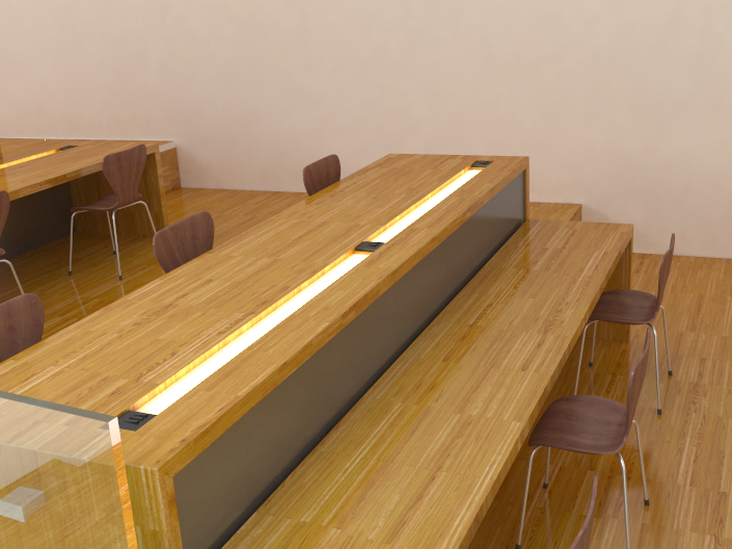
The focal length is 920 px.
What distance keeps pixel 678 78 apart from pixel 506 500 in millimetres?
3294

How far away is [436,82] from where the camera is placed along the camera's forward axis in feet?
20.3

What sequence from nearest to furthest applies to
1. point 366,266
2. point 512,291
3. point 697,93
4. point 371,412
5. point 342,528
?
point 342,528 < point 371,412 < point 366,266 < point 512,291 < point 697,93

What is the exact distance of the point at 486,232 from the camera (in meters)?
4.08

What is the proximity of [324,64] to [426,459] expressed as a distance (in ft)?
14.7

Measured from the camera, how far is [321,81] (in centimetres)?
653

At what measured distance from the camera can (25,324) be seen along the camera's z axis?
9.02ft

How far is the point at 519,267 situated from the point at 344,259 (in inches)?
40.6

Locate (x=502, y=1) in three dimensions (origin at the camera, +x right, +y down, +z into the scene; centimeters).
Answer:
(87, -174, 585)

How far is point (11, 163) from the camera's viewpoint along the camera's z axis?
544 centimetres

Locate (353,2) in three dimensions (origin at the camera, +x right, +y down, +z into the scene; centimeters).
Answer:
(-9, -185, 625)

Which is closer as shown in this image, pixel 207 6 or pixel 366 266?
pixel 366 266

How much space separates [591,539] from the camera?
10.2 ft

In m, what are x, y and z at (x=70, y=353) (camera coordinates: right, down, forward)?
(-0.82, 0.22, 2.53)

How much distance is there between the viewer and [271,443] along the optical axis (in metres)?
2.38

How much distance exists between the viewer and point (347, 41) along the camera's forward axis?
636 cm

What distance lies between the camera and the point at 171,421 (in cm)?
210

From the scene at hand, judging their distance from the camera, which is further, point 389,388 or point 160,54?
point 160,54

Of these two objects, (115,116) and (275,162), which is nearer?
(275,162)

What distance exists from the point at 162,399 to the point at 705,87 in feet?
14.4

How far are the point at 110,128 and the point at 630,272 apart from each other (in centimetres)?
457

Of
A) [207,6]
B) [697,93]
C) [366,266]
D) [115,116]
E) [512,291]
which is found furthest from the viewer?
[115,116]

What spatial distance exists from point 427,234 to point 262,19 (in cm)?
368
